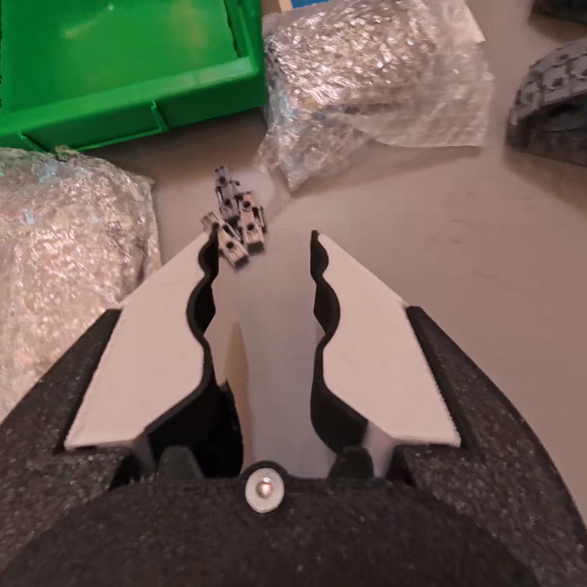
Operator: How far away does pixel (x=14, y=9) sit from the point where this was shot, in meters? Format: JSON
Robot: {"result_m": 0.252}
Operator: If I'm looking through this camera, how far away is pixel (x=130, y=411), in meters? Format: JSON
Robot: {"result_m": 0.066}
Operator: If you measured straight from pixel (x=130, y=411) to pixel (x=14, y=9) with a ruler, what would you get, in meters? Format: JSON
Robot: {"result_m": 0.378}
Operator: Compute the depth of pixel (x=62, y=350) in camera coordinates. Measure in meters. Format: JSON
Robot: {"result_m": 0.180}
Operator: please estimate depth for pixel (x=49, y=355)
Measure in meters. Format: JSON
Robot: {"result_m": 0.179}
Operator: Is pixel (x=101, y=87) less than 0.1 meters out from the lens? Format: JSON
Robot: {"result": false}
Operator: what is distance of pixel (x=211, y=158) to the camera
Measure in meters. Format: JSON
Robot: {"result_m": 0.224}
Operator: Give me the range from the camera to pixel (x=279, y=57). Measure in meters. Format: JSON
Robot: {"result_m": 0.189}
